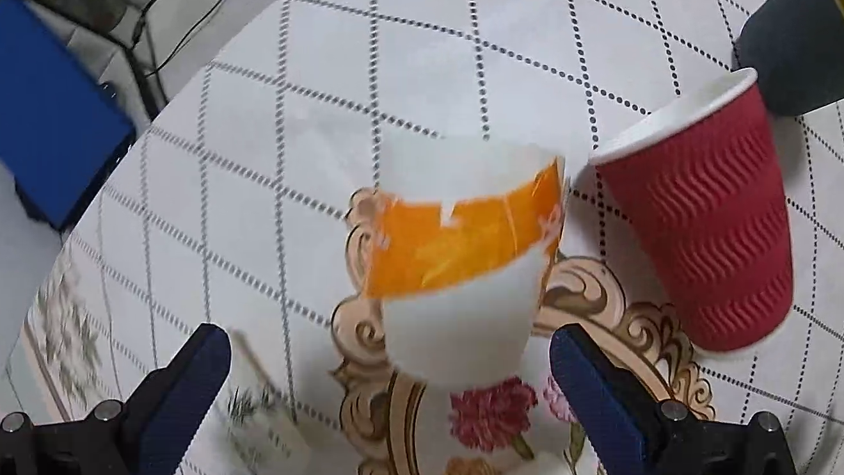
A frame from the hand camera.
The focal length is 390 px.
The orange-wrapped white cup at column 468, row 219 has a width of 2.5 inches.
